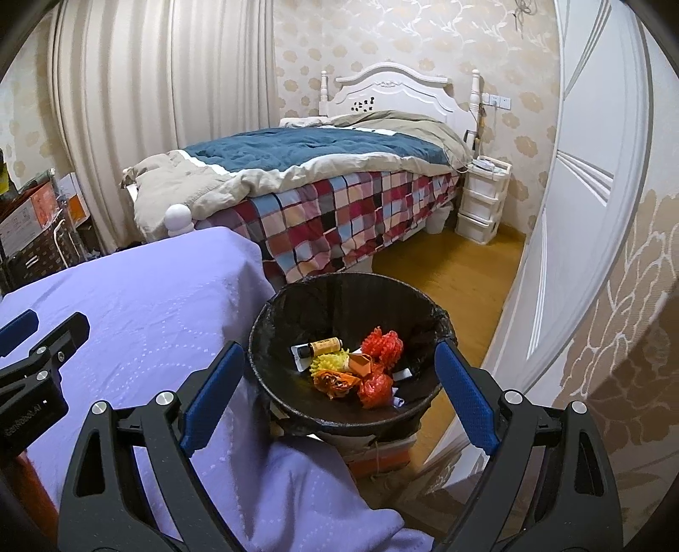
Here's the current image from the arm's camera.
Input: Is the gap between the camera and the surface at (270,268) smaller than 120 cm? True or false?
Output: true
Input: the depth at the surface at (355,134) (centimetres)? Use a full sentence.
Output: Relative to the camera, the surface at (355,134) sits at a depth of 132.8 cm.
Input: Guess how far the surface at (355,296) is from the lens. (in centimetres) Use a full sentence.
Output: The z-distance from the camera to the surface at (355,296) is 44.3 cm.
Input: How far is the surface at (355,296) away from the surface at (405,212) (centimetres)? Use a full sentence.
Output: The segment joining the surface at (355,296) and the surface at (405,212) has a length of 84.2 cm.
